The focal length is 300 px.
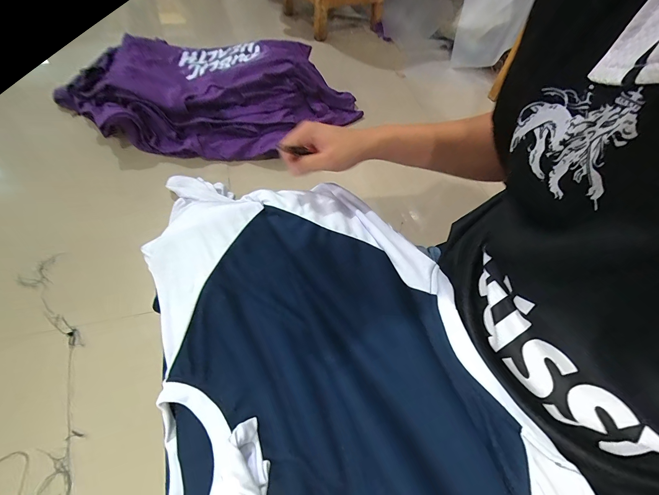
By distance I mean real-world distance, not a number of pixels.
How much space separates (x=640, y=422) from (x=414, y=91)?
123.6cm

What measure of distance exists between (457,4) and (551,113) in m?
1.30

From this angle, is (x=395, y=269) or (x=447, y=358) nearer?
(x=447, y=358)

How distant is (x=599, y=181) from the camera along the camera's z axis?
0.19 meters

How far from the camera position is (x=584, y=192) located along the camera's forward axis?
7.94 inches

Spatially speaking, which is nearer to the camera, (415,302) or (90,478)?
(415,302)

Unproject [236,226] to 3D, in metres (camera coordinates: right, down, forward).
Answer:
(-0.114, -0.026, 0.369)

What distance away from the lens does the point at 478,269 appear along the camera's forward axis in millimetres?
309

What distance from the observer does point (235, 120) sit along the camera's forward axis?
0.72 metres

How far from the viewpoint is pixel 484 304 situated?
11.53 inches

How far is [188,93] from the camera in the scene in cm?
72.7

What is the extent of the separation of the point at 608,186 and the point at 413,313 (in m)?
0.17

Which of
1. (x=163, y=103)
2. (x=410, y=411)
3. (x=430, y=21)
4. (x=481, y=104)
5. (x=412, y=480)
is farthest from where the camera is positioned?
(x=430, y=21)

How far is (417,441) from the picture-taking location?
25.1cm

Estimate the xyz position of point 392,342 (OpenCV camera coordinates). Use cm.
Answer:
(6.0, 9.1, 28.7)

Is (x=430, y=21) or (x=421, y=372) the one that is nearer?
(x=421, y=372)

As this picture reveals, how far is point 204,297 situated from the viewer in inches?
13.31

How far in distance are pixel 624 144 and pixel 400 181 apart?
1.755 feet

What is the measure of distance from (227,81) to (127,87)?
220 millimetres

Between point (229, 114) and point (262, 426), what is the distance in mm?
675

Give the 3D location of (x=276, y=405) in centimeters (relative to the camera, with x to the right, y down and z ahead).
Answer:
(-5.5, 16.3, 31.0)

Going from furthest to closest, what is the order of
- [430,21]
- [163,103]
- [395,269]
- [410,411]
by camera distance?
[430,21], [163,103], [395,269], [410,411]

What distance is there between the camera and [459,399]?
10.20 inches
